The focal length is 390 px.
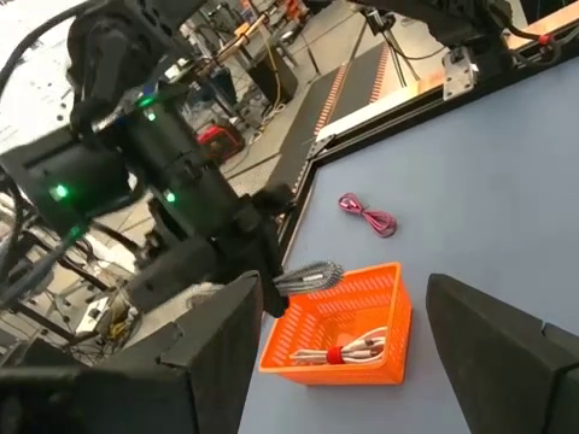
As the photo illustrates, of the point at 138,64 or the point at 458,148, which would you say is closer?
the point at 138,64

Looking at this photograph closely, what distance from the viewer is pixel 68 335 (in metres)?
3.149

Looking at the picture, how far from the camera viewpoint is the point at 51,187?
0.936ft

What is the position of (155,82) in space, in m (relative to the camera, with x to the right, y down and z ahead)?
(-0.105, -0.106, 0.314)

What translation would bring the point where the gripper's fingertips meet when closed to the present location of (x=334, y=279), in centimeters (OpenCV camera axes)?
(2.0, 2.9, 19.7)

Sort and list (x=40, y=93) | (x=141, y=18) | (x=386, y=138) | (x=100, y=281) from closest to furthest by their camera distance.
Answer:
(x=141, y=18) → (x=386, y=138) → (x=100, y=281) → (x=40, y=93)

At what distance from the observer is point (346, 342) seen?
1.454 ft

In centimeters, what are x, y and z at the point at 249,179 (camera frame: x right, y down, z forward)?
(-36.7, -35.2, 365.9)

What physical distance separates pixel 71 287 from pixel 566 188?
13.803 feet

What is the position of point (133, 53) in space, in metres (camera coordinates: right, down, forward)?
(-0.115, -0.121, 0.294)

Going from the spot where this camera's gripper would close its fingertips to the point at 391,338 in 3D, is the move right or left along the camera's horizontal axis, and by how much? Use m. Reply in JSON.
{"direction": "right", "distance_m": 0.078}

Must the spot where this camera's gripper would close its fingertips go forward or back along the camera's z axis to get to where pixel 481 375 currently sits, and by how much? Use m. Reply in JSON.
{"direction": "back", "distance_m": 0.032}

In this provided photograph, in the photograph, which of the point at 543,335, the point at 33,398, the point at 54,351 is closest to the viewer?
the point at 33,398

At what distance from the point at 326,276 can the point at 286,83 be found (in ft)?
15.290

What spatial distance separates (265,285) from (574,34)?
1.823 feet

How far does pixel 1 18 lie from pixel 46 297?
108.64 inches

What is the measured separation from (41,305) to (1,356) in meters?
1.178

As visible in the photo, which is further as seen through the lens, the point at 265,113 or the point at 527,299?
the point at 265,113

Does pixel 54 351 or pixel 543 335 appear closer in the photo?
pixel 543 335

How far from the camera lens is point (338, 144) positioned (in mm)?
818

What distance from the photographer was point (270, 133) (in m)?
4.220

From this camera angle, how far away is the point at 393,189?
59.1cm

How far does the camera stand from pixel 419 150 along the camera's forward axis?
0.620m

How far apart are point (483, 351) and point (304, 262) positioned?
0.533 metres

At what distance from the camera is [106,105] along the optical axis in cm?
29.0

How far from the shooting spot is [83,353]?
3031mm

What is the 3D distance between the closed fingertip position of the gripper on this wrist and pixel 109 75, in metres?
0.258
